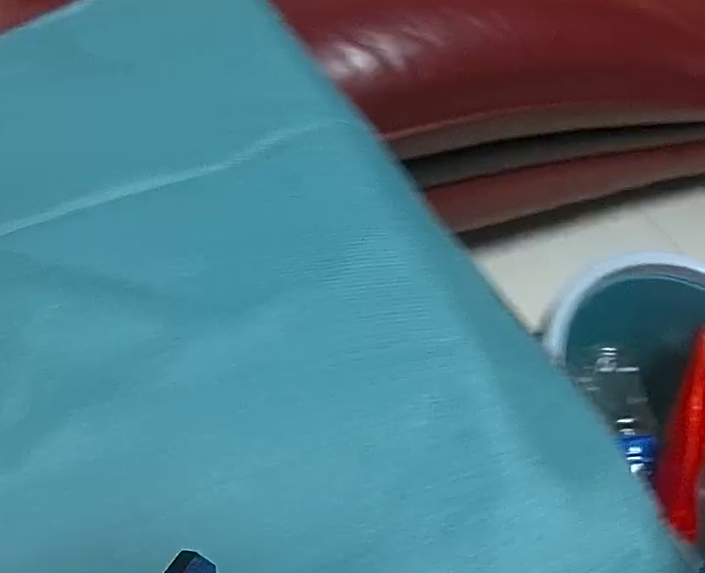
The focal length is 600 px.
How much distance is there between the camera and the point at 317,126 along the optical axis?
0.951 ft

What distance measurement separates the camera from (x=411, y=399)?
204 mm

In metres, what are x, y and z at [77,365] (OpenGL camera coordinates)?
(-0.105, -0.025, -0.209)

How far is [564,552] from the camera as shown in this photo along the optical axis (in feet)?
0.562

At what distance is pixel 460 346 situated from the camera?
216 mm

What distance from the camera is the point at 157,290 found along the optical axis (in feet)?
0.764

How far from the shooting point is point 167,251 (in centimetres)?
24.6

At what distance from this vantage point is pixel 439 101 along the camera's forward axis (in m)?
0.569

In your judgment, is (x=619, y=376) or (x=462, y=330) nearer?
(x=462, y=330)

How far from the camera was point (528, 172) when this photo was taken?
75.9cm

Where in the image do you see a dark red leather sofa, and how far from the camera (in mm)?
(567, 9), 662 mm

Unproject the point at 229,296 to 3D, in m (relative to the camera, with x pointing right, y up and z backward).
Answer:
(-0.048, -0.003, -0.232)

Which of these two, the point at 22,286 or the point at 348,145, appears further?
the point at 348,145

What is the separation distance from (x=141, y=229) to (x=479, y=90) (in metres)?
0.432

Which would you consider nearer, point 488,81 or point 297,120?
point 297,120

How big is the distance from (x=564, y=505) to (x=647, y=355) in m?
0.259

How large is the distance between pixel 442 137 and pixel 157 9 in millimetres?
325

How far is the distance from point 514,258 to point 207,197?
0.758 m
